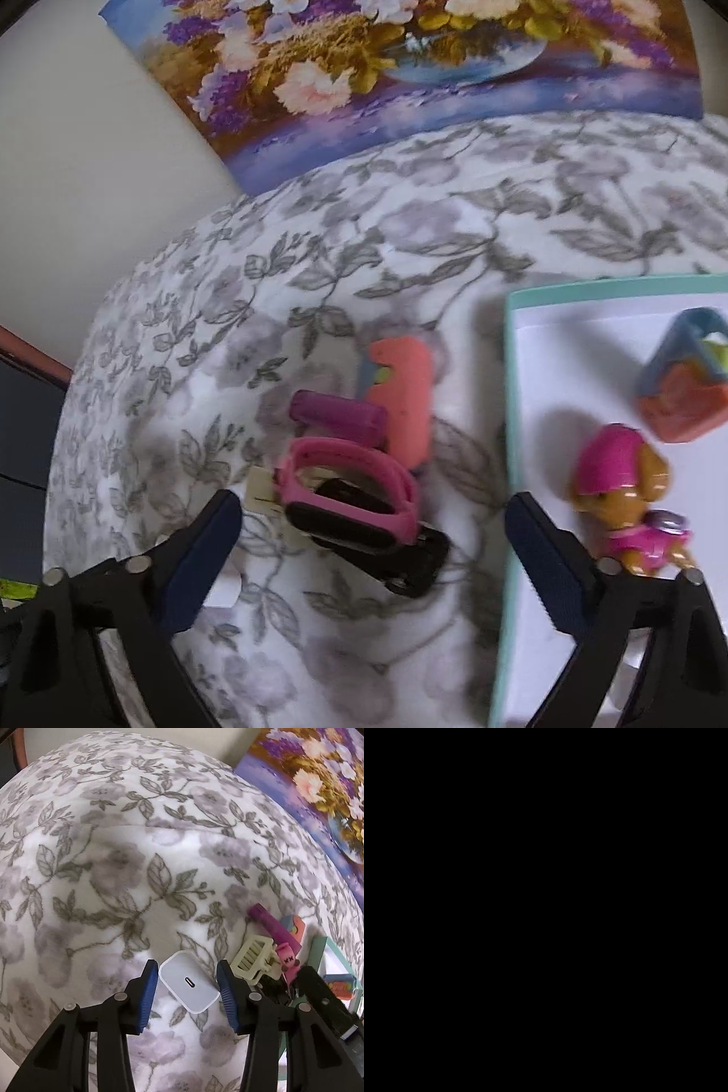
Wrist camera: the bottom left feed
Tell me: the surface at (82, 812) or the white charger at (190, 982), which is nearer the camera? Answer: white charger at (190, 982)
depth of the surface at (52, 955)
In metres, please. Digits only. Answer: 0.131
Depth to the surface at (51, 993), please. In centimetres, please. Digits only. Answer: 12.0
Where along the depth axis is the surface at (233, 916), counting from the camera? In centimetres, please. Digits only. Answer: 18.8
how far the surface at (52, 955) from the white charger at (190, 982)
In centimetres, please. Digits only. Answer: 13.6
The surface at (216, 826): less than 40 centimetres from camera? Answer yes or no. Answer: yes
